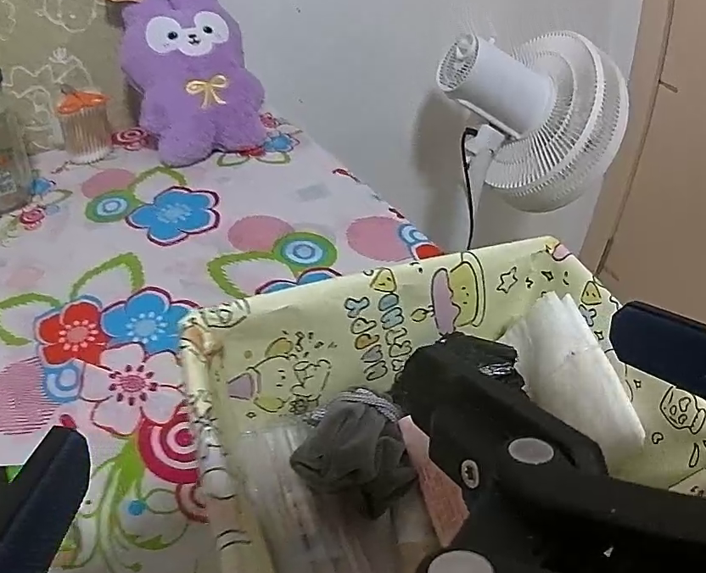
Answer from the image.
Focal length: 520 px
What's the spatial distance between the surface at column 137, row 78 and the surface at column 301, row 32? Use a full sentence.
The vector from the surface at column 137, row 78 to the surface at column 301, row 32 has a length of 25.4 cm.
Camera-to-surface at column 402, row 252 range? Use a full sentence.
Seen from the camera, the surface at column 402, row 252 lies at a depth of 40.9 cm.
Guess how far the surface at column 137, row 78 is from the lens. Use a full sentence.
The depth of the surface at column 137, row 78 is 48.2 cm.
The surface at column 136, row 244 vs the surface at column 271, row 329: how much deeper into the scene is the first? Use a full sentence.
The camera's distance to the surface at column 136, row 244 is greater than its distance to the surface at column 271, row 329 by 18.1 cm.
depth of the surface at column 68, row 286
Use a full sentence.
As far as I can tell, the surface at column 68, row 286 is 35.3 cm from the camera.
